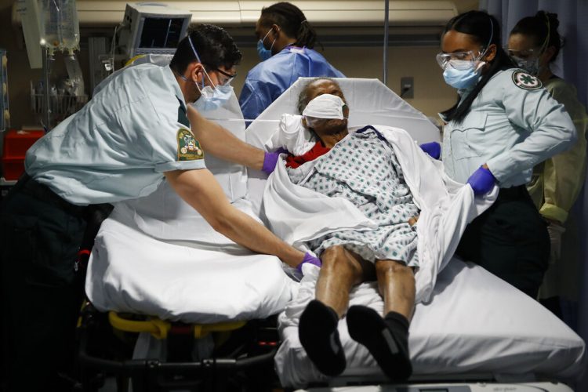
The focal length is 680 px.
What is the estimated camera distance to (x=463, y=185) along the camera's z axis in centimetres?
260

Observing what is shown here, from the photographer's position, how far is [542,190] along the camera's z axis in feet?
10.0

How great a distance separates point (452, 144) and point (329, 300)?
3.37ft

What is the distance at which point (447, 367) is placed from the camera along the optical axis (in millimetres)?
1904

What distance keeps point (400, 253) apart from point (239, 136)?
38.3 inches

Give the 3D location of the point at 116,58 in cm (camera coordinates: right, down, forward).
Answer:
(-95, -74, 365)

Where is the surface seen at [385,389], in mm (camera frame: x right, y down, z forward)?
(251, 532, 1868)

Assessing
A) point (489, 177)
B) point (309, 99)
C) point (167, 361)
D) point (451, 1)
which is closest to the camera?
point (167, 361)

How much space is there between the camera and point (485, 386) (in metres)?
1.91

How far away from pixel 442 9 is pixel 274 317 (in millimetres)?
3445

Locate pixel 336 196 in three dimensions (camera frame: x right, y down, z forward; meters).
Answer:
(0.16, 0.00, 2.58)

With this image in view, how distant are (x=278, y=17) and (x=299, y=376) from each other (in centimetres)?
227

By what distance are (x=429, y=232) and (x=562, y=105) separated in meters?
0.69

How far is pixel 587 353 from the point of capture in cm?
209

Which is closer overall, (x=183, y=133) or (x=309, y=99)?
(x=183, y=133)

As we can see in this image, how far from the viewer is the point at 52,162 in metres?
2.35

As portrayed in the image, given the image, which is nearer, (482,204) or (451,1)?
(482,204)

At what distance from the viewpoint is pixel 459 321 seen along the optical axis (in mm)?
1984

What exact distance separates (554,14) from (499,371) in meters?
1.78

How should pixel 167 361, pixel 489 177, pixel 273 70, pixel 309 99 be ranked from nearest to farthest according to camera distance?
pixel 167 361, pixel 489 177, pixel 309 99, pixel 273 70

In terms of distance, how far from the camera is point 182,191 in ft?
7.45

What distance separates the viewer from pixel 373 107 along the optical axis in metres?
3.00

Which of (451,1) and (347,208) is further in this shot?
(451,1)
